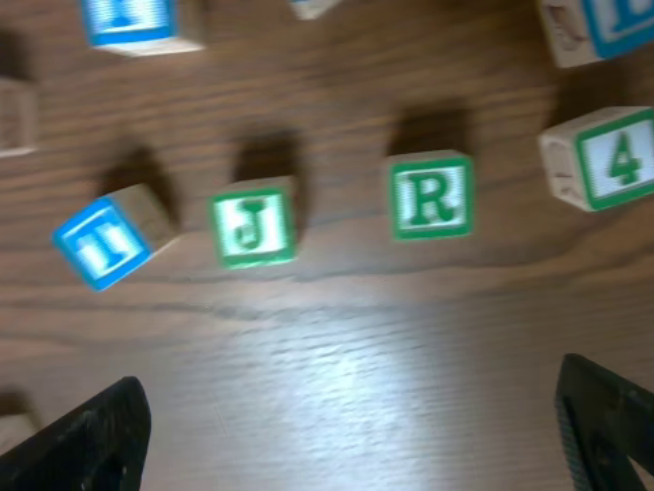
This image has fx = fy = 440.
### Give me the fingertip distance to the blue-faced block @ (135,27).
0.144 meters

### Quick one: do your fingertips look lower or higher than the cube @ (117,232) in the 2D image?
lower

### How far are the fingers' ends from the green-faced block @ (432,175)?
0.096 meters

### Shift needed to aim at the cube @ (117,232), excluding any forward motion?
0.088 meters to the left; 0.003 meters up

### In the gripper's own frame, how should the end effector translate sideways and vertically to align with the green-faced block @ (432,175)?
0.034 meters to the right; 0.027 meters up

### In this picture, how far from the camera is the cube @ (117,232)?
0.175 meters

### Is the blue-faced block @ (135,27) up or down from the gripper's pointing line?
up

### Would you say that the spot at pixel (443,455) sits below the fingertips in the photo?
yes

